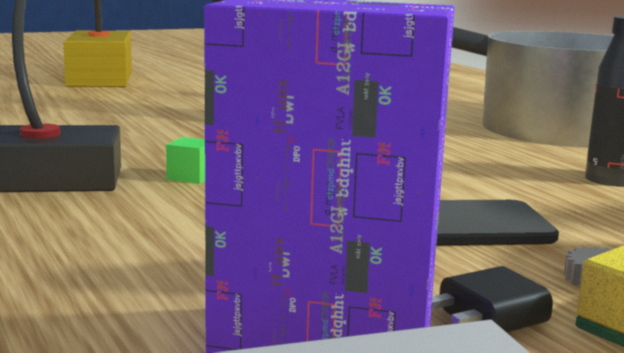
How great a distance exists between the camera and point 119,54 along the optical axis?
1.042 m

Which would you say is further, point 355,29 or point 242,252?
point 242,252

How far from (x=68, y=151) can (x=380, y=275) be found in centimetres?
34.1

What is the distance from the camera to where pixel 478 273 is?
44.6 cm

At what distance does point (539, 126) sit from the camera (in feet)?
2.704

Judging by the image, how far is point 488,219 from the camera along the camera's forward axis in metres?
0.570

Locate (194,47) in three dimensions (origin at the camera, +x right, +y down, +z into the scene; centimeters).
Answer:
(-20.3, -22.3, 144.6)

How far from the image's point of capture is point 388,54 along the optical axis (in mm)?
331

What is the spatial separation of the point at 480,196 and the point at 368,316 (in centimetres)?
30.9

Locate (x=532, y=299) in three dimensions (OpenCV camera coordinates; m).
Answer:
(0.111, 0.062, 0.422)

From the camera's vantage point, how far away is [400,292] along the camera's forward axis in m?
0.356

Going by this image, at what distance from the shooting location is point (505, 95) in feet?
2.774

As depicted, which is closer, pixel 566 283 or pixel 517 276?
pixel 517 276

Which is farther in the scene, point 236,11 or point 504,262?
point 504,262

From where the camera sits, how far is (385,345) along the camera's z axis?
277 millimetres

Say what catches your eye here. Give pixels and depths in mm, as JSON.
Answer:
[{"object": "block", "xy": [185, 160], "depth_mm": 657}, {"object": "plug", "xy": [494, 298], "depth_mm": 415}]

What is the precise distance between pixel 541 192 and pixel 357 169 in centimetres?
36.0

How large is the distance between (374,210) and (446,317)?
117mm
